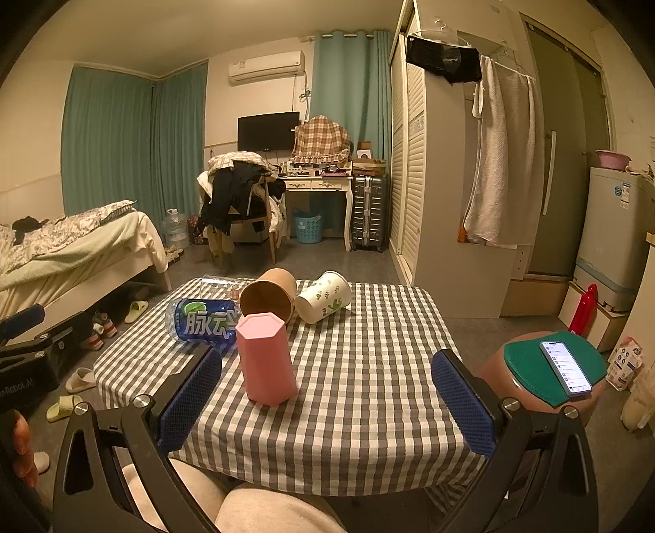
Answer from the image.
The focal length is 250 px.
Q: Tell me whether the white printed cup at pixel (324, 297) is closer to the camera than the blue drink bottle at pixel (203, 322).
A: no
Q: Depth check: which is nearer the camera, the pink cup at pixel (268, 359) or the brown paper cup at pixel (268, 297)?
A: pink cup
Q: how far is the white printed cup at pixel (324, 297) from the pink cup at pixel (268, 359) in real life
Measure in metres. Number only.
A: 0.181
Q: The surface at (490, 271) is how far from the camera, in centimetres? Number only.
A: 118.7
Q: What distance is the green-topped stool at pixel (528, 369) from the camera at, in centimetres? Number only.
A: 33.1
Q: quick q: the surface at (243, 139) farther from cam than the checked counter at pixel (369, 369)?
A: yes
